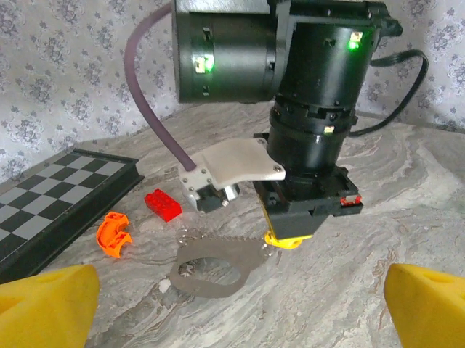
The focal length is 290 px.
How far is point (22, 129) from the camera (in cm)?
57.0
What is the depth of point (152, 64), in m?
0.76
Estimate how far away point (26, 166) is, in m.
0.59
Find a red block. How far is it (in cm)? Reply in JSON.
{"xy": [158, 202], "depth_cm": 46.1}
